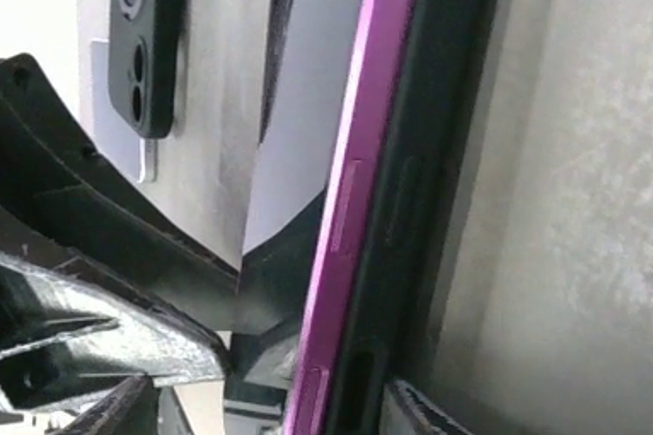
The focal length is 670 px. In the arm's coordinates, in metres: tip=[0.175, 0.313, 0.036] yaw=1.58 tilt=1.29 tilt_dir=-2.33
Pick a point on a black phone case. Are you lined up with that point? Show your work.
Black phone case: pixel (447, 33)
Going straight down, the gripper lands at: (279, 388)
Offset right in the image ≈ 0.040 m
Offset up in the image ≈ 0.069 m
Image right, in the arm's axes = (cos(yaw), sin(yaw)) = (cos(1.58), sin(1.58)) = (-0.009, 1.000)
Image up, in the arm's axes = (-sin(yaw), cos(yaw)) = (-1.000, -0.009)
Move = offset right × image right + offset up × image up = 0.040 × (-0.009, 1.000) + 0.069 × (-1.000, -0.009) = (-0.069, 0.039) m
Goal = tip + move = (0.175, 0.313) + (-0.069, 0.039) = (0.106, 0.352) m
Length of the move = √((-0.069)² + 0.039²) = 0.079 m
Lined up (within 0.02 m)? 0.079 ≥ 0.02, so no
